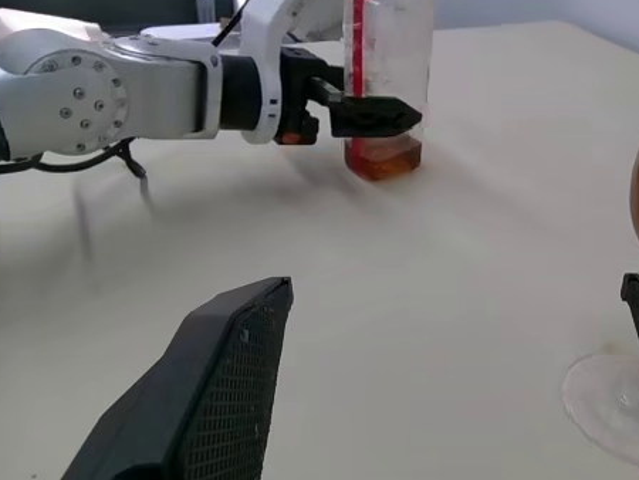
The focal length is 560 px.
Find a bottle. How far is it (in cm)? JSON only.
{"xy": [389, 22], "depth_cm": 37.5}
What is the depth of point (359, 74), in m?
0.395
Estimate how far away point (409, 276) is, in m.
0.352
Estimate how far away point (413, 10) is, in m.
0.379
